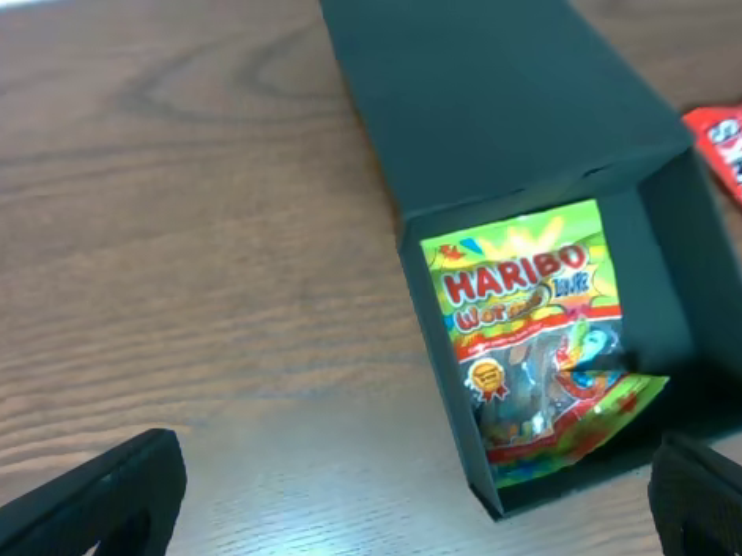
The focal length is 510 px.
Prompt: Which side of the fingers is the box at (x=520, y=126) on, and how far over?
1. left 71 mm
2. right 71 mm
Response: 2.

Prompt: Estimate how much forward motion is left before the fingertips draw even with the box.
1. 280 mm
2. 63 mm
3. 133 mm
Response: 1.

